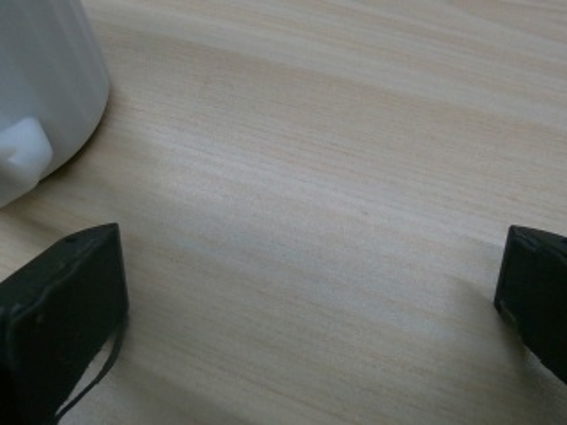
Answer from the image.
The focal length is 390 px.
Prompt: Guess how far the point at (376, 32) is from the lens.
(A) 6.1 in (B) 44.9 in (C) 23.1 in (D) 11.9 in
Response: (A) 6.1 in

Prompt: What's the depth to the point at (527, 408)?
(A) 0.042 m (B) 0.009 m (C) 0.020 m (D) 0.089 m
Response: (D) 0.089 m

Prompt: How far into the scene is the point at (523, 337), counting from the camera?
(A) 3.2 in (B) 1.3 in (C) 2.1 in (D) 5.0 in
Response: (A) 3.2 in

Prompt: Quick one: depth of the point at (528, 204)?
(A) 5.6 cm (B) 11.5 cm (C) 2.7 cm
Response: (B) 11.5 cm

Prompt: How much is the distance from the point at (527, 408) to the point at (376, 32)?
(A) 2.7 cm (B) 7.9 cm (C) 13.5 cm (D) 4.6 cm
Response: (C) 13.5 cm

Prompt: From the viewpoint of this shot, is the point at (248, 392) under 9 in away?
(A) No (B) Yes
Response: (B) Yes

